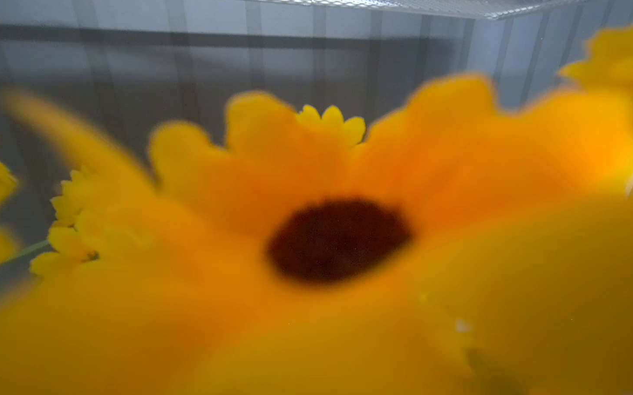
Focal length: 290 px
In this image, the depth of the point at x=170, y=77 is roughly 222 mm.
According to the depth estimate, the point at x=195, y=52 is 224 mm from the camera.
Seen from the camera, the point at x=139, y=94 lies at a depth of 217 mm.
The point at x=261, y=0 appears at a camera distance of 228 mm.
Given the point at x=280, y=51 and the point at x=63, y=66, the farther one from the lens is the point at x=280, y=51.
